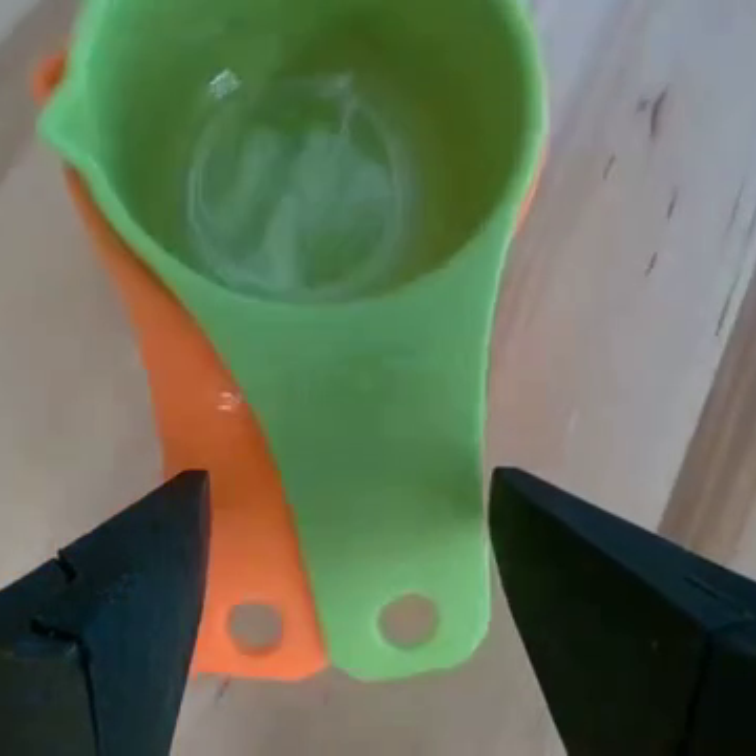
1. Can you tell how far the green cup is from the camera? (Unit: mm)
roughly 158mm
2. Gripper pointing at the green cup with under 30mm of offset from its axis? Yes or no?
no
